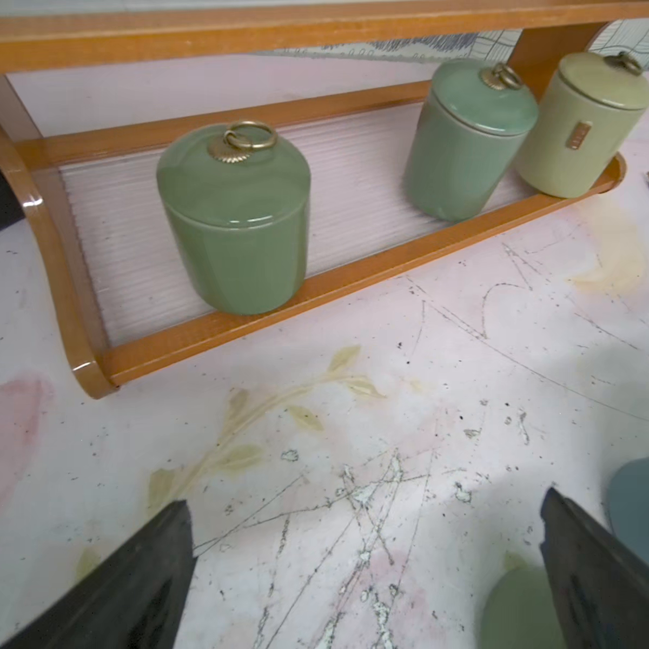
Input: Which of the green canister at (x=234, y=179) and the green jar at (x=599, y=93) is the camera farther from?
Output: The green jar
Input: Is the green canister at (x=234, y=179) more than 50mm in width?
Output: Yes
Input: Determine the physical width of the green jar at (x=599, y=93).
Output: 76mm
